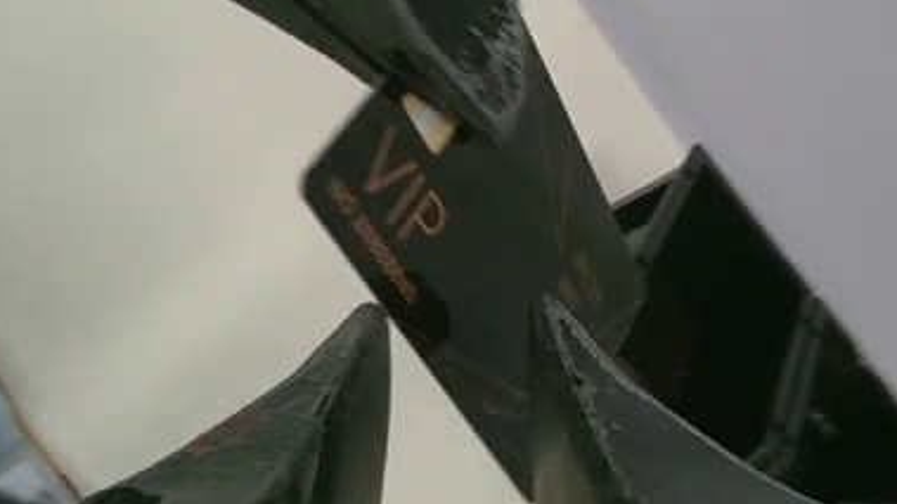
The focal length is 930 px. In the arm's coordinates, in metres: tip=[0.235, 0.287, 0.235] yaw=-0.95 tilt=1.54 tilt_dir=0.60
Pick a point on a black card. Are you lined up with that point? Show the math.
Black card: pixel (460, 233)
Spot straight below the gripper: (458, 321)
Offset right in the image ≈ -0.005 m
Offset up in the image ≈ 0.011 m
Image right, in the arm's axes = (cos(yaw), sin(yaw)) = (cos(-0.95), sin(-0.95)) = (0.582, -0.813)
Image up, in the arm's axes = (-sin(yaw), cos(yaw)) = (0.813, 0.582)
Move = offset right · image right + offset up · image up = -0.005 · (0.582, -0.813) + 0.011 · (0.813, 0.582) = (0.006, 0.010) m
Target = tip + move = (0.235, 0.287) + (0.006, 0.010) = (0.241, 0.297) m
Distance to move = √(0.006² + 0.010²) = 0.012 m
Lined up (within 0.02 m)? 0.012 < 0.02, so yes
